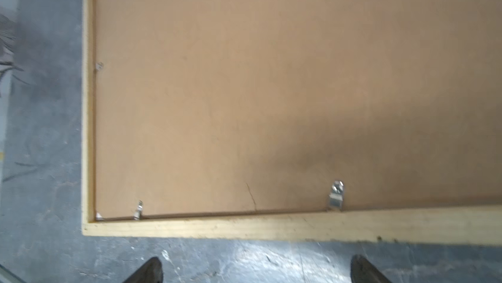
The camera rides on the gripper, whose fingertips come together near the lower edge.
<question>by how far is the wooden strip at (483, 224) above or below the gripper axis in the wrist cam image</question>
<answer>up: 1.5cm</answer>
<question>Is the wooden strip at (483, 224) to your left, gripper-wise?</question>
<answer>nope</answer>
<question>With a tolerance of 3cm, is the gripper pointed at the brown backing at (268, 89)?</question>
<answer>nope</answer>
<question>Sideways move to line up with the metal clip at (337, 192), please.</question>
<answer>right: 5.7cm</answer>
<question>How far forward until the jaws are level with the metal clip at (337, 192)?</question>
<answer>5.0cm</answer>
